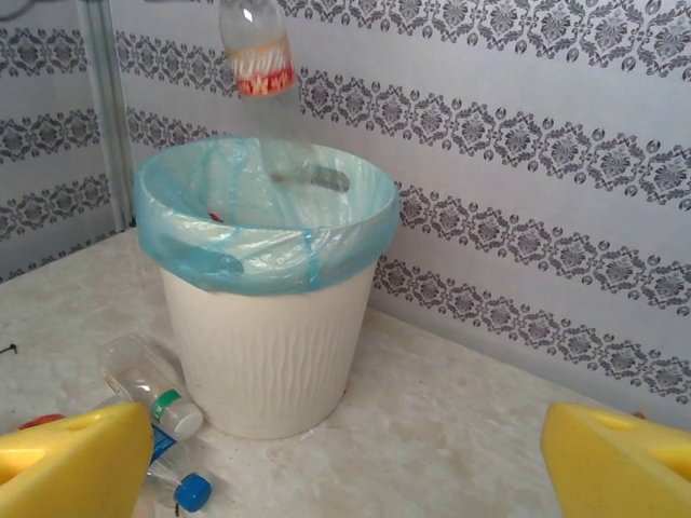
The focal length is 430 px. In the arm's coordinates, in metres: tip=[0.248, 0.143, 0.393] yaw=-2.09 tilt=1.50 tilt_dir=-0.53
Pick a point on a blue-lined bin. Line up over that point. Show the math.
Blue-lined bin: pixel (271, 325)
Where the gripper would land: below the picture
Error right in the picture ≈ -0.048 m
Error up in the picture ≈ 0.254 m
Picture right, in the arm's axes = (cos(yaw), sin(yaw)) = (cos(-2.09), sin(-2.09)) = (-0.496, -0.868)
Picture up, in the arm's axes = (-sin(yaw), cos(yaw)) = (0.868, -0.496)
Move = error right · picture right + error up · picture up = -0.048 · (-0.496, -0.868) + 0.254 · (0.868, -0.496) = (0.244, -0.084) m
Goal = tip + move = (0.248, 0.143) + (0.244, -0.084) = (0.492, 0.059) m
Distance to move = √(0.244² + (-0.084)²) = 0.258 m
Already lined up (within 0.02 m)? 0.258 ≥ 0.02, so no
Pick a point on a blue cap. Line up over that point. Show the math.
Blue cap: pixel (192, 493)
Where the gripper would land: below the picture
Error right in the picture ≈ -0.110 m
Error up in the picture ≈ 0.181 m
Picture right, in the arm's axes = (cos(yaw), sin(yaw)) = (cos(-2.09), sin(-2.09)) = (-0.496, -0.868)
Picture up, in the arm's axes = (-sin(yaw), cos(yaw)) = (0.868, -0.496)
Move = error right · picture right + error up · picture up = -0.110 · (-0.496, -0.868) + 0.181 · (0.868, -0.496) = (0.212, 0.006) m
Goal = tip + move = (0.248, 0.143) + (0.212, 0.006) = (0.460, 0.149) m
Distance to move = √(0.212² + 0.006²) = 0.212 m
Already lined up (within 0.02 m)? 0.212 ≥ 0.02, so no
